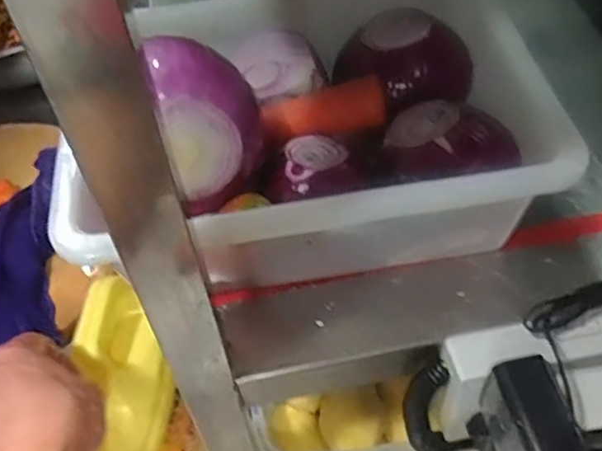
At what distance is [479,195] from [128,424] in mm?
299

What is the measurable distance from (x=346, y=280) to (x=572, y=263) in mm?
138

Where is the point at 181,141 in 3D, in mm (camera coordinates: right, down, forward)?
(-61, -43, 335)

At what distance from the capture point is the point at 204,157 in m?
0.340

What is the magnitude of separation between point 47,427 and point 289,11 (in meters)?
0.300

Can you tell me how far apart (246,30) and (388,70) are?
0.099 m

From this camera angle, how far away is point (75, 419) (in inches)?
13.43

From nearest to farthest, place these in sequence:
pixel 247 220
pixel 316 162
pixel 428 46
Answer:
pixel 247 220 < pixel 316 162 < pixel 428 46

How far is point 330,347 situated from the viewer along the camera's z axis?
38.3 cm

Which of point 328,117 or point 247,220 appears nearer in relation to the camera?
point 247,220

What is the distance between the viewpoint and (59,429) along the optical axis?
32.9cm

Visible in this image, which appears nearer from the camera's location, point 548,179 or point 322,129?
point 548,179

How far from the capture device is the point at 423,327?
0.381m

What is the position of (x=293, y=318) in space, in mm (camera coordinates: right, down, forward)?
(-4, 56, 392)

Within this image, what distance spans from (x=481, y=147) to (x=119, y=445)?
1.035ft

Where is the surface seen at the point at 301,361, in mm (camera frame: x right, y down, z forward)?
(0, 79, 379)

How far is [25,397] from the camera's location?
347 mm

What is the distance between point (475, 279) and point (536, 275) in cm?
3.7

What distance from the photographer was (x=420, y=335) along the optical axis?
14.91 inches

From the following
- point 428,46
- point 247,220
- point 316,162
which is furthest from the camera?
point 428,46

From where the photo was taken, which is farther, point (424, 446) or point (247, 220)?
point (424, 446)

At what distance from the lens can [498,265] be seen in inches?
15.69

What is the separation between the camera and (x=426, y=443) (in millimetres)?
413
